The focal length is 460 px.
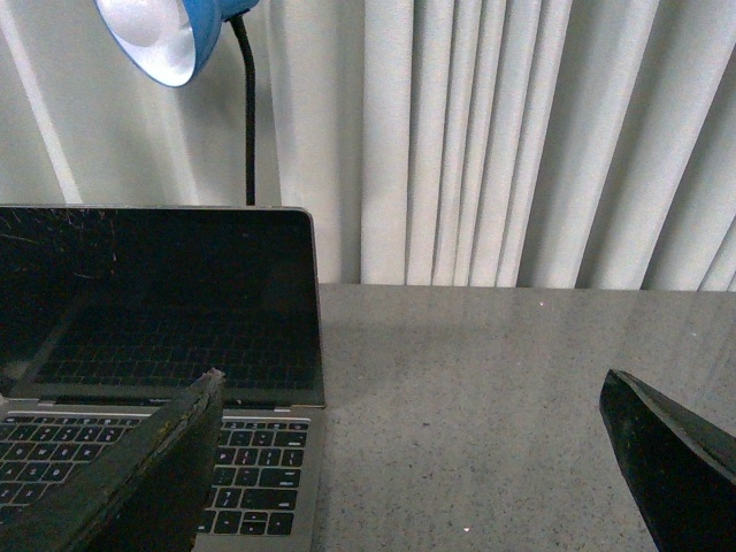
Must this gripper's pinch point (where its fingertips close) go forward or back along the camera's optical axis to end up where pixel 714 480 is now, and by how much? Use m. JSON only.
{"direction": "back", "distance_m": 0.029}

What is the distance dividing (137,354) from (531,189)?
452mm

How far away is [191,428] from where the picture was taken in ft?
0.269

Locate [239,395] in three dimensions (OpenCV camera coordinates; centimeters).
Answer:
(-11.6, 10.2, 40.9)

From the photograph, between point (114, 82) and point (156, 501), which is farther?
point (114, 82)

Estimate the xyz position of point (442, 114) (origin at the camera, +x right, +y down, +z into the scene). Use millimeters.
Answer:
(79, -181, 493)

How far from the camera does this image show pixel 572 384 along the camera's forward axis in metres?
0.463

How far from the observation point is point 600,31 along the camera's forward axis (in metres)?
0.467

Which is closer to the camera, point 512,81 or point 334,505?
point 334,505

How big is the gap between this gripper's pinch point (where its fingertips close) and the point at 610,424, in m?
0.047

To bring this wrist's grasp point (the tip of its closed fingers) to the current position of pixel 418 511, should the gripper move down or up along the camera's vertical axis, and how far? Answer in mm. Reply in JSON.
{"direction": "down", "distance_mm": 151}

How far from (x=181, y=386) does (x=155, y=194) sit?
333 mm

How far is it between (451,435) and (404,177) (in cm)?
29.1

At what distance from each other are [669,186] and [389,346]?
0.378m

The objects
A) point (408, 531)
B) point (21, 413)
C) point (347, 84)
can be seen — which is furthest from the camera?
point (347, 84)

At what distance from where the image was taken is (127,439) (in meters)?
0.074

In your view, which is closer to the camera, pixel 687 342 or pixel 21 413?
pixel 21 413

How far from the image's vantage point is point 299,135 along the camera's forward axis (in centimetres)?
51.3

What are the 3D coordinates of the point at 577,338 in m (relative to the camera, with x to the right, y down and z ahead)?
(0.242, 0.066, 0.528)

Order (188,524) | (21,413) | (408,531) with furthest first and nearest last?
(21,413), (408,531), (188,524)

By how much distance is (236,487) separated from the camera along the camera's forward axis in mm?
354

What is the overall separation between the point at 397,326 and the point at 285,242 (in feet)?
0.876

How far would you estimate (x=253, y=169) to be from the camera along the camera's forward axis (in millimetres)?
478

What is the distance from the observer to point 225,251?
313mm

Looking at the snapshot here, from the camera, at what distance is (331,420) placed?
422mm

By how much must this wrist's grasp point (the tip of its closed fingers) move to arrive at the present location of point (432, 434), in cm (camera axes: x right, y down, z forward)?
(4.9, 11.4, 30.8)

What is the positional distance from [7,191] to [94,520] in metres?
0.704
